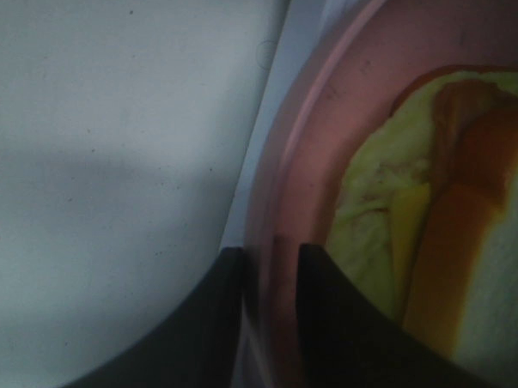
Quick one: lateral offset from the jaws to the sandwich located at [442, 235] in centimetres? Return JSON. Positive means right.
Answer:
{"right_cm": 6.1}
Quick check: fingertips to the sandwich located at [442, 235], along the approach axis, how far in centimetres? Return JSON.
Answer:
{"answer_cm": 3.1}
